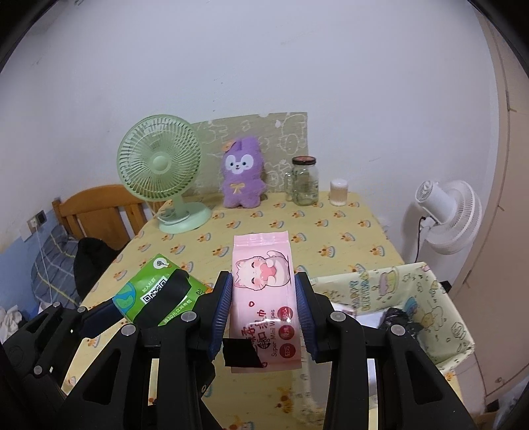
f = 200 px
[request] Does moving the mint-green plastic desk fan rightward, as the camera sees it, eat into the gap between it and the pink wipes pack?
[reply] yes
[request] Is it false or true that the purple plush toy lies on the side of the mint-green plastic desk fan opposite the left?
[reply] true
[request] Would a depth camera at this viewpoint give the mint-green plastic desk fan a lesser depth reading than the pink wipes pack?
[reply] no
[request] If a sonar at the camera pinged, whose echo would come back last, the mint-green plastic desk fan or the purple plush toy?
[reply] the purple plush toy
